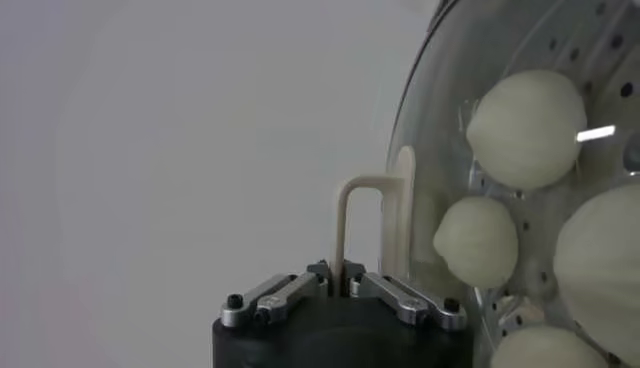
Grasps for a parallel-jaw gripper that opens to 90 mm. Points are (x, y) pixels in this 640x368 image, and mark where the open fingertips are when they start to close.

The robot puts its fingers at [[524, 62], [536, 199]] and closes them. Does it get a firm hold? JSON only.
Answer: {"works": true}

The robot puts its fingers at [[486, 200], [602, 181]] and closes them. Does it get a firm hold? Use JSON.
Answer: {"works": false, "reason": "slips"}

